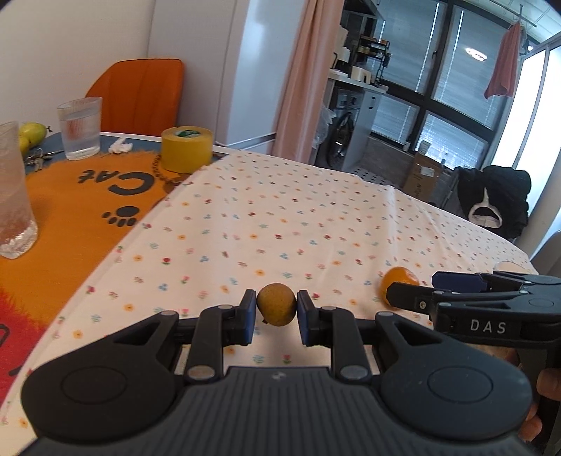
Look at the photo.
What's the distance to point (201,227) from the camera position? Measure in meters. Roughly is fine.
About 0.24 meters.
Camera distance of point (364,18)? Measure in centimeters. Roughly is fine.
Looks like 187 centimeters.
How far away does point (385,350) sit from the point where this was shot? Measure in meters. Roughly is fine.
0.08 meters or so.
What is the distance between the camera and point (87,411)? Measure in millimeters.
36 millimeters, roughly.
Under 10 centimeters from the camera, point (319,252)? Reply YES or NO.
NO
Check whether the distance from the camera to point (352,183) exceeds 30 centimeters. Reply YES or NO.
YES
